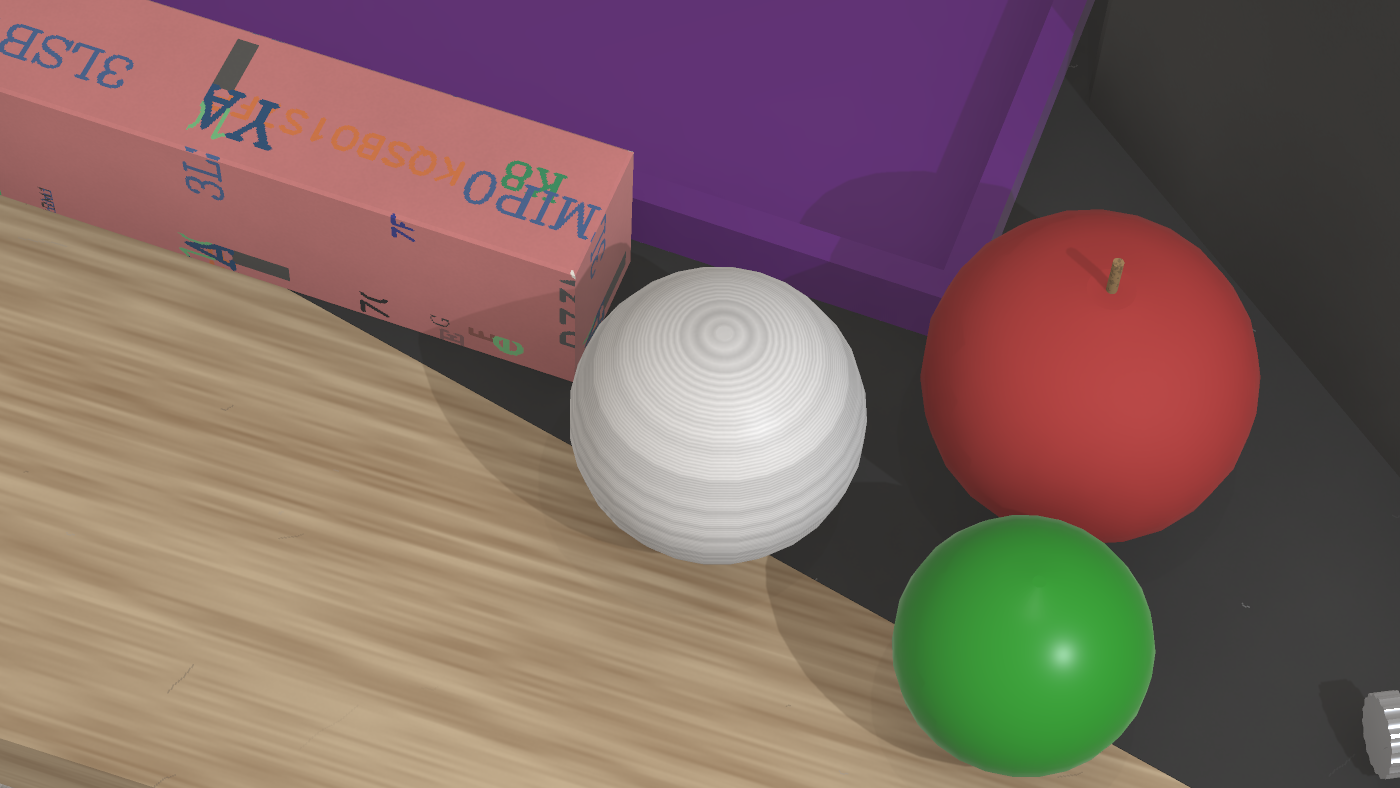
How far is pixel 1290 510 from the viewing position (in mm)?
748

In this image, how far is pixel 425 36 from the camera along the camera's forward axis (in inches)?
31.94

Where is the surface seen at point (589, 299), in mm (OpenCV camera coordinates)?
(-26, -22, 746)

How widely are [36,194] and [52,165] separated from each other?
0.053 feet

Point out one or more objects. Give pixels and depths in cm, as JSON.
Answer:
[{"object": "ball", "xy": [1023, 646], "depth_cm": 66.6}]

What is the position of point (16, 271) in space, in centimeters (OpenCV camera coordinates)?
(-16.5, -3.0, 77.2)

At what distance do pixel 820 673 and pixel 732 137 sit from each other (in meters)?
0.150

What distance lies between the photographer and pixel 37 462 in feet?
2.439

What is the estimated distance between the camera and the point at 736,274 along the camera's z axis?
0.707 meters

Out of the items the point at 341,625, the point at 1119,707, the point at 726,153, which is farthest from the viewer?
the point at 726,153

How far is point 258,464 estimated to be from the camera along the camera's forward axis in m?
0.745

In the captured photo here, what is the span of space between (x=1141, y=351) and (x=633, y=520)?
0.382ft

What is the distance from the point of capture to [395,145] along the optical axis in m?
0.739

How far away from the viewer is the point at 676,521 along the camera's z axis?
0.695 metres

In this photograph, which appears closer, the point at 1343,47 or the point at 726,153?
the point at 1343,47

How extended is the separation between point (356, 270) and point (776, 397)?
0.122 meters

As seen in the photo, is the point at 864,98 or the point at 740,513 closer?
the point at 740,513

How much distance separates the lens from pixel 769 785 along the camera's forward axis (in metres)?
0.705
